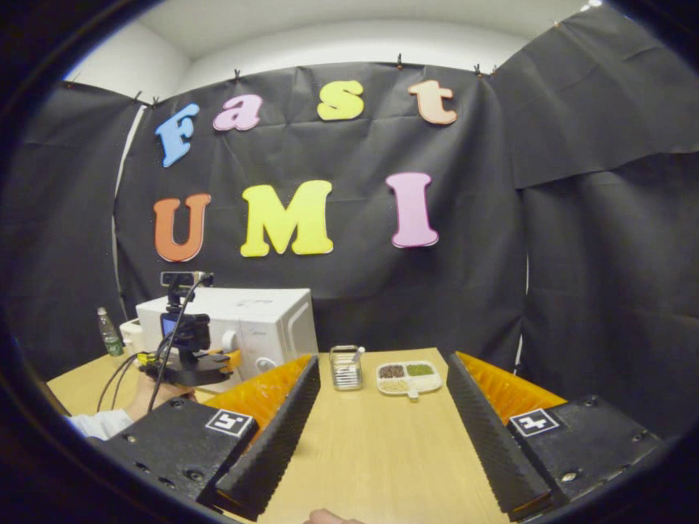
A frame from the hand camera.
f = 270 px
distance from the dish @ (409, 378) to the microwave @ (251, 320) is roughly 40.6 cm
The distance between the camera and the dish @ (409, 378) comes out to 57.5 cm.
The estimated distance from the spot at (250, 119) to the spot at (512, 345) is 155.5 cm.
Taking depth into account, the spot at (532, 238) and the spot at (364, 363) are 75.8 cm apart.
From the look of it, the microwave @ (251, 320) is 46.4 cm from the camera.
